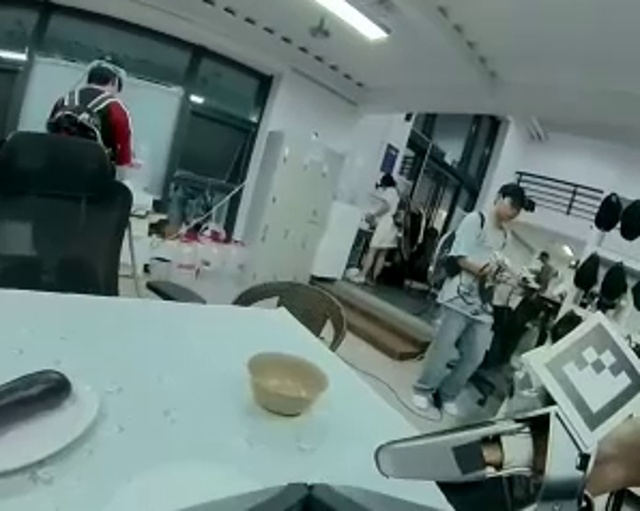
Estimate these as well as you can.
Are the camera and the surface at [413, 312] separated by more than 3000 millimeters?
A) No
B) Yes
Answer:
B) Yes
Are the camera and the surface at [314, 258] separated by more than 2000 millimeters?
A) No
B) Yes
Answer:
B) Yes
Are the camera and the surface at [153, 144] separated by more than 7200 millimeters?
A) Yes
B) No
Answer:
B) No
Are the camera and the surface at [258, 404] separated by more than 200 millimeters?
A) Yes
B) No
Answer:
A) Yes
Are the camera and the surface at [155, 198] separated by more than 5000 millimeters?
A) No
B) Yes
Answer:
A) No
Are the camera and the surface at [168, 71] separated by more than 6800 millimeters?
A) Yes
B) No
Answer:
B) No
